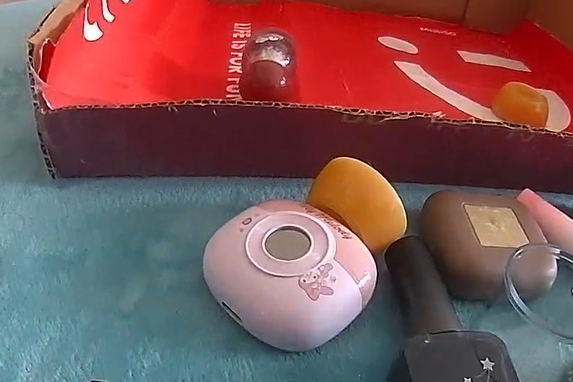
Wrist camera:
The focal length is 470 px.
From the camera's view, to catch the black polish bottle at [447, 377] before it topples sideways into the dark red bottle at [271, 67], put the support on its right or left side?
Left
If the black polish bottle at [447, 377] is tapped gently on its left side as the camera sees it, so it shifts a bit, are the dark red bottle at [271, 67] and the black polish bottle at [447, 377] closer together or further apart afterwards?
Further apart
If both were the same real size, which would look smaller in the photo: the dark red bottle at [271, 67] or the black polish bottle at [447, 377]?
The dark red bottle
